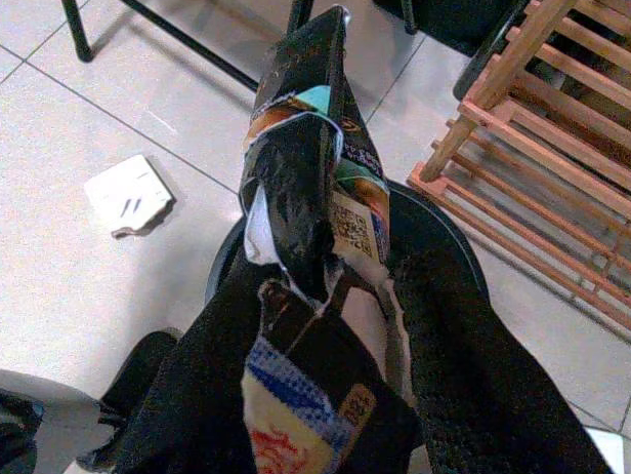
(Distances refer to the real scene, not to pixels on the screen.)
The direct distance between the spot at (74, 380) and the spot at (229, 102) works out to 48.3 centimetres.
The spot at (229, 102) is at a depth of 69.8 centimetres.
In this image, the depth of the spot at (245, 352) is roughly 6.4 centimetres.
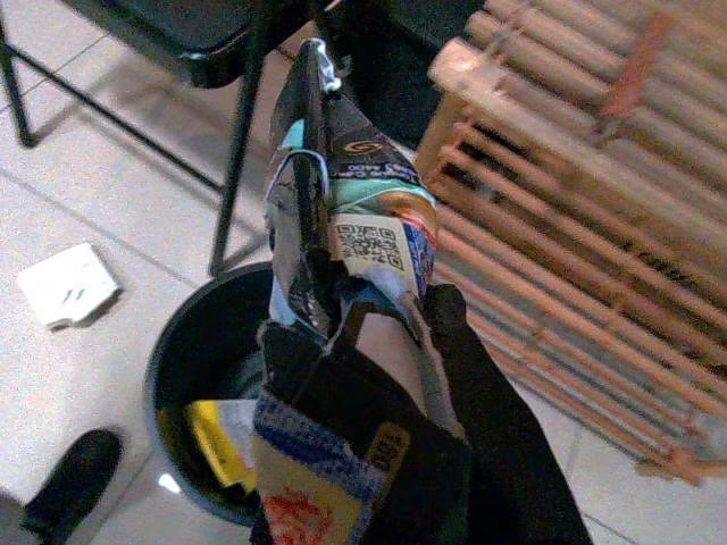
The direct distance between the spot at (658, 145) and the wrapper near (341, 216) works out to 39.0 centimetres.
The spot at (679, 125) is at a depth of 39.4 centimetres.
In this image, the depth of the spot at (669, 119) is roughly 39.6 centimetres.
